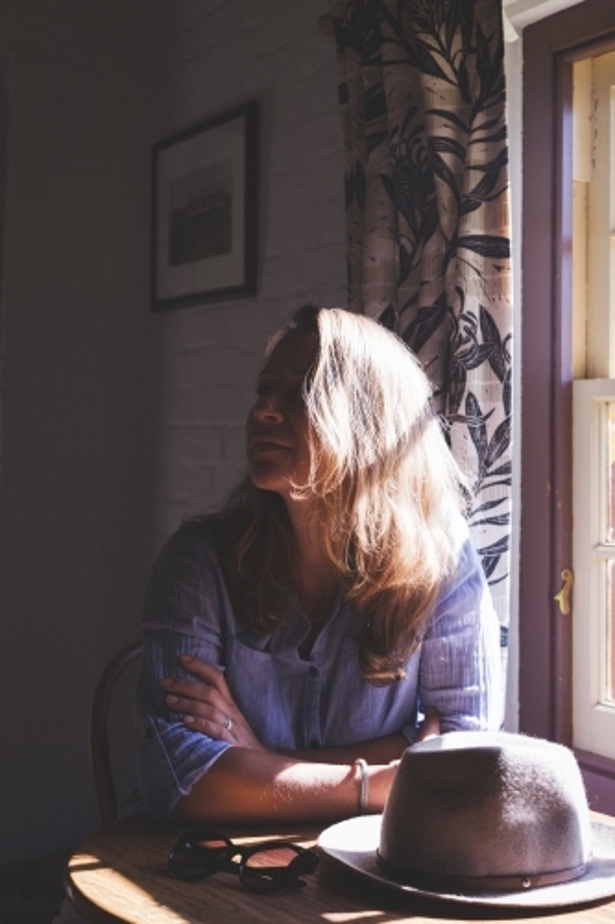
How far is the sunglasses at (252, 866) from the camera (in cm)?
119.7
